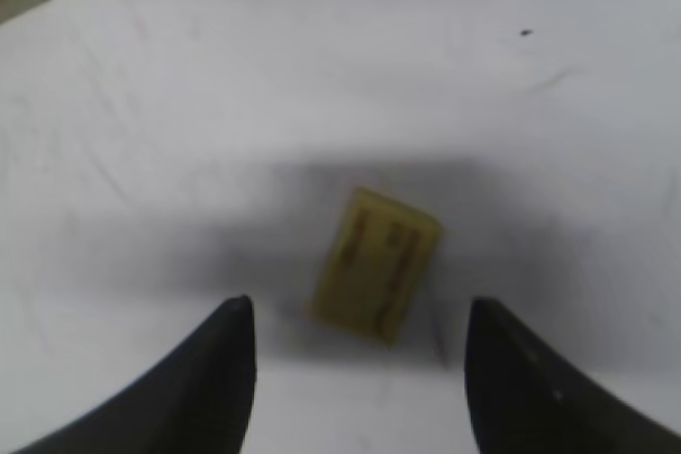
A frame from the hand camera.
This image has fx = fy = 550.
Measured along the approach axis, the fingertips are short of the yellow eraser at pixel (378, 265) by 2.1 cm.
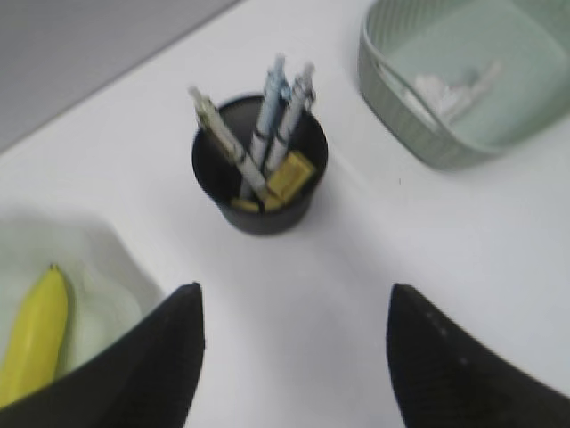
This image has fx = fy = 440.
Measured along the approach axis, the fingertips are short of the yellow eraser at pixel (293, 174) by 18.1 cm.
